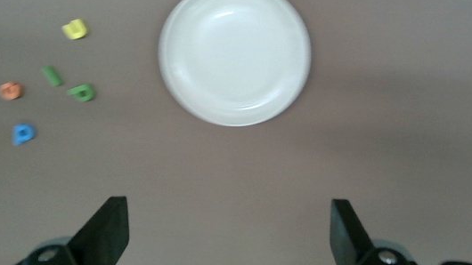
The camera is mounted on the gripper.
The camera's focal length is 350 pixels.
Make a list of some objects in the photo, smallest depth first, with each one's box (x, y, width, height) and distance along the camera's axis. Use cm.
yellow letter: [61, 19, 27, 21]; 48.6 cm
blue letter: [12, 124, 24, 22]; 53.1 cm

